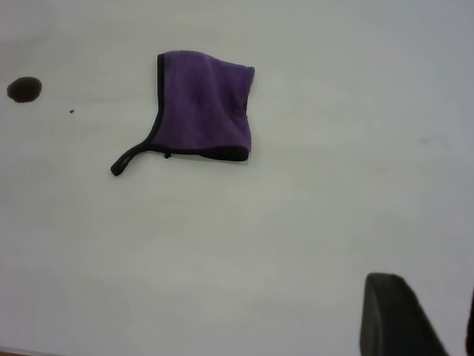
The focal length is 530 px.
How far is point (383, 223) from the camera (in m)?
0.51
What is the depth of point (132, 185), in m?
0.53
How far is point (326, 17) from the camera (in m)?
0.66
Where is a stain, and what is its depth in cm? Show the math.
Location: (24, 89)
Edges: (7, 89), (40, 89)
Size in the image = 40 - 7 = 33 px
Physical size ≈ 3.6 cm
Depth = focal length × physical size / size in the image = 530 × 3.6 / 33 = 57.8 cm
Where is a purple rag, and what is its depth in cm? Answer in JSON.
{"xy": [201, 120], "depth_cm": 56.1}
